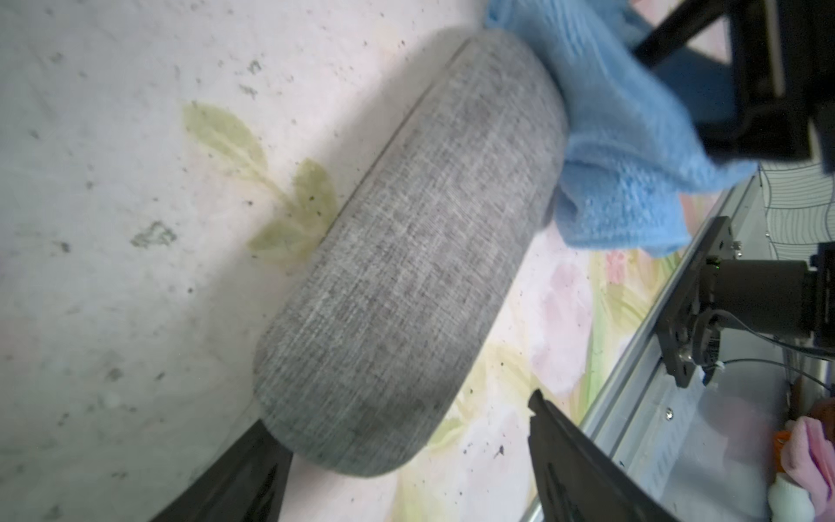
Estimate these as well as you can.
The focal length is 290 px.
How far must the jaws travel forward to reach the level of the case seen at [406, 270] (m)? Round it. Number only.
0.01
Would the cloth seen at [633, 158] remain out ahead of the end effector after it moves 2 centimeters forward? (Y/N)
Y.
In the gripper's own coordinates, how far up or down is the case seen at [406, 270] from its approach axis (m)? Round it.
up by 0.05
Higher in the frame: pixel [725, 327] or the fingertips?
Pixel [725, 327].
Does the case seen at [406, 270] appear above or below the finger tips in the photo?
Above.
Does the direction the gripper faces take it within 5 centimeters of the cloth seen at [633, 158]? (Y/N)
N.
